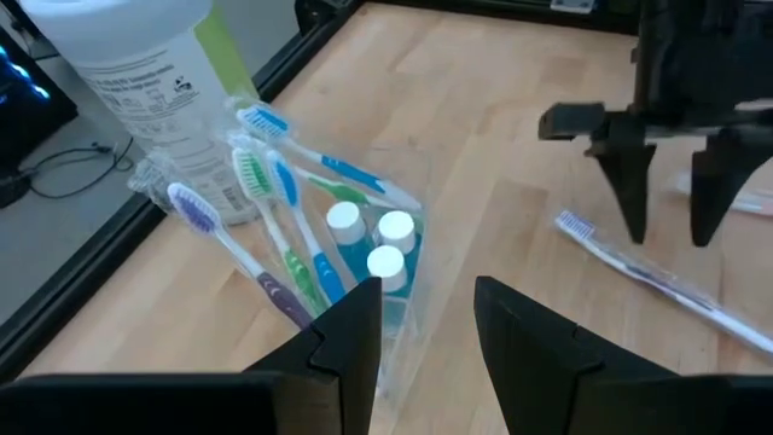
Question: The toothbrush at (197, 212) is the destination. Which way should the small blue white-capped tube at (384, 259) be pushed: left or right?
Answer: Left.

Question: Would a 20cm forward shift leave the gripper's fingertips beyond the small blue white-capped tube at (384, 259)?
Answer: Yep.

